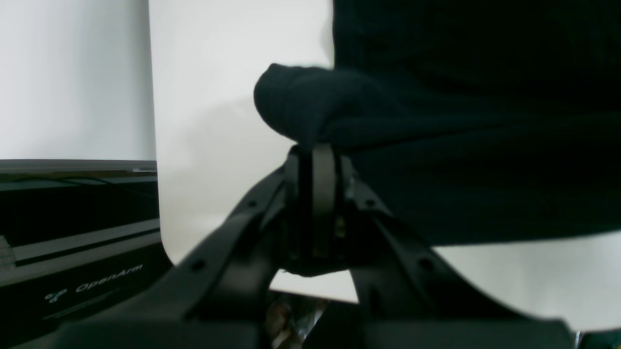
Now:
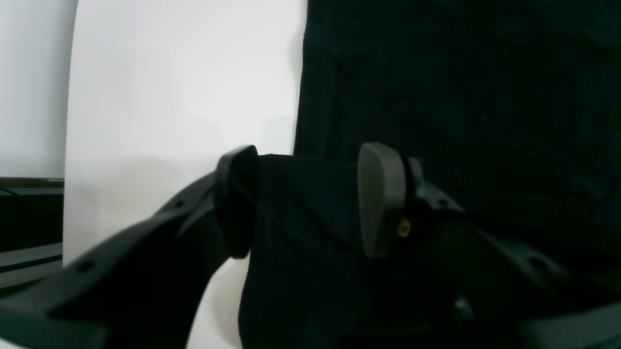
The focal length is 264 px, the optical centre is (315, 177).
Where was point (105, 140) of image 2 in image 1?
[183, 119]
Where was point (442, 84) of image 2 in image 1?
[452, 39]
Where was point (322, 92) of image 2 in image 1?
[347, 60]
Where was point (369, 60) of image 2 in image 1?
[386, 27]
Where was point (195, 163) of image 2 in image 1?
[250, 131]
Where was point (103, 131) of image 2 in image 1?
[182, 112]
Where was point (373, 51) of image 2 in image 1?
[390, 18]
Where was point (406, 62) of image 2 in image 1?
[419, 24]
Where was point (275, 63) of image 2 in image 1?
[308, 40]
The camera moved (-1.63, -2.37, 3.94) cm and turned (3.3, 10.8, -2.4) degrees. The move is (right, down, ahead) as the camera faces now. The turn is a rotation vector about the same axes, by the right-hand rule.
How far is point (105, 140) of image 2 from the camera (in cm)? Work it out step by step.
Match in image 1: (183, 119)
Lens distortion: small
Without the rotation = (183, 119) rotated by (-3.3, -10.8, 2.4) degrees = (118, 122)
Disparity in y = 122 - 140 = -18 px
Pixels from centre = 122 - 177 = -55 px
Depth = (focal length × move down - pixels from centre × move ahead) / disparity = (264 × (-2.37) - (-55) × 3.94) / (-18) = (-625.68 - (-216.7)) / (-18) = -408.98 / (-18) = 22.7 cm
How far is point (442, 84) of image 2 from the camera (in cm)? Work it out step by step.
Match in image 1: (452, 39)
Lens distortion: small
Without the rotation = (452, 39) rotated by (-3.3, -10.8, 2.4) degrees = (396, 71)
Disparity in x = 396 - 442 = -46 px
Pixels from centre = 396 - 315 = 81 px
Depth = (focal length × move right - pixels from centre × move ahead) / disparity = (264 × (-1.63) - 81 × 3.94) / (-46) = (-430.32 - 319.14) / (-46) = -749.46 / (-46) = 16.3 cm
